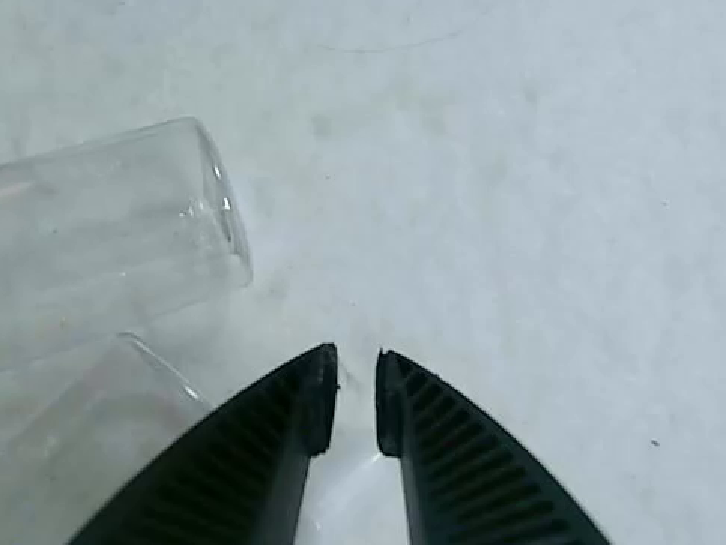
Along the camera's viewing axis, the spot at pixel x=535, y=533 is 86mm out.
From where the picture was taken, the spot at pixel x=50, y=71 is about 208mm away.
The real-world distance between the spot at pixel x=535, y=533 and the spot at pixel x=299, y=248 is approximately 124mm.
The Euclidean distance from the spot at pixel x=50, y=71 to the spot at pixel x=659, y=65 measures 208mm.
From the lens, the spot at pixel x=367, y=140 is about 216mm away.
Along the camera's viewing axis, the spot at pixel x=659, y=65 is 251mm out.
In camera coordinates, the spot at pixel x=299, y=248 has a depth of 197mm.
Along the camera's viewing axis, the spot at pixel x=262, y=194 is 202mm out.
